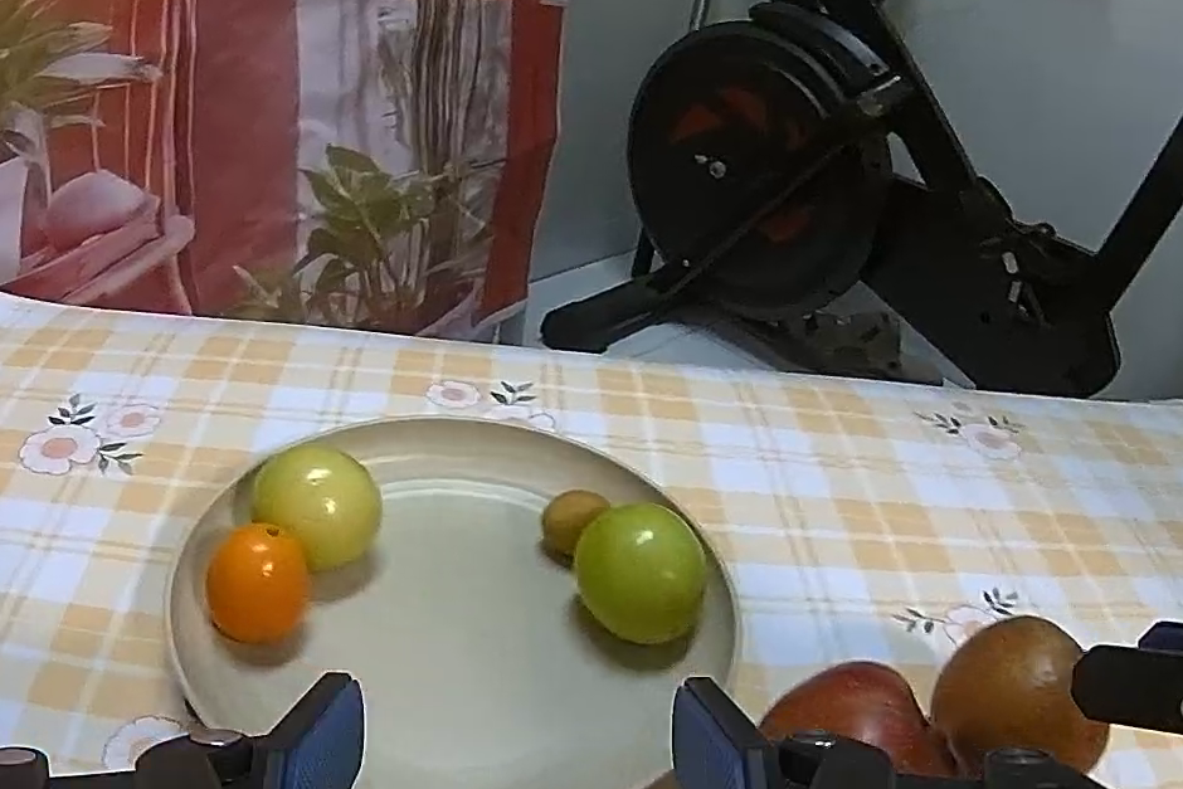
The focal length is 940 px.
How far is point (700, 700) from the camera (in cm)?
13.0
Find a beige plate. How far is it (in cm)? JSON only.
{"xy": [459, 755], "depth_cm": 29.1}
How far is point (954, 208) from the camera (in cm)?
116.4
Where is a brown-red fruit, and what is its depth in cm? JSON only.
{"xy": [1020, 692], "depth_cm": 26.7}
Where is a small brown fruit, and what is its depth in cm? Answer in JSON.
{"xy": [573, 522], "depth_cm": 35.6}
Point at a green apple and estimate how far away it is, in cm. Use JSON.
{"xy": [642, 570], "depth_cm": 31.7}
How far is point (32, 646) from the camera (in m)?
0.31
